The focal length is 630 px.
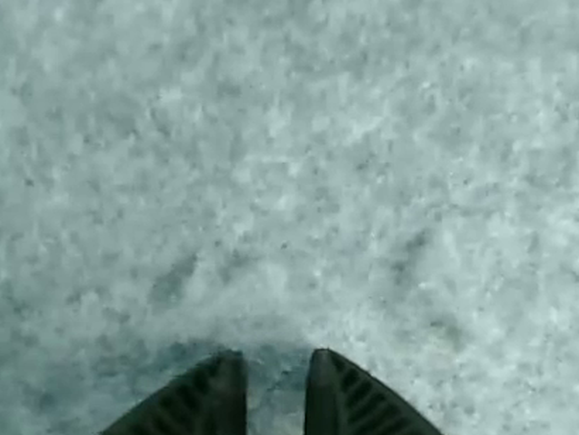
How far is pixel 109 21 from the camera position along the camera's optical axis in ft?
0.39

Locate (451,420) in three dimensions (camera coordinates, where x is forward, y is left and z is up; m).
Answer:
(0.125, -0.032, -0.041)

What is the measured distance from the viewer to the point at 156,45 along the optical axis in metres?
0.12

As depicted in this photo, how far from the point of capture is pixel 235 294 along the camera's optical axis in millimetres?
122

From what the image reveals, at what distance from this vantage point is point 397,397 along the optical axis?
105 millimetres

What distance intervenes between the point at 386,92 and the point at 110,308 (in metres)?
0.07

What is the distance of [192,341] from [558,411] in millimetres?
75

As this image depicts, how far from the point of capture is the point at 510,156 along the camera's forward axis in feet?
0.41

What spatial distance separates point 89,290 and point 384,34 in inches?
2.89

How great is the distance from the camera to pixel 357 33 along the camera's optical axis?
0.12 meters

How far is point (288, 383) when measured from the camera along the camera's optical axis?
0.12 m

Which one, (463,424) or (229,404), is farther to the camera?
(463,424)

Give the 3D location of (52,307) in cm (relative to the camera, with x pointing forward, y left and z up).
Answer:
(11.9, 4.4, -1.7)

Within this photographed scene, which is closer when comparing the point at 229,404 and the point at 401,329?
the point at 229,404

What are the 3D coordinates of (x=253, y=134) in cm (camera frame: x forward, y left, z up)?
(12.1, 0.7, 1.6)

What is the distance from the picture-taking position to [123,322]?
120 millimetres

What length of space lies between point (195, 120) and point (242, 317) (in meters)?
0.04

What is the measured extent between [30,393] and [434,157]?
0.09m

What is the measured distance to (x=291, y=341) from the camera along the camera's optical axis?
12.3 centimetres
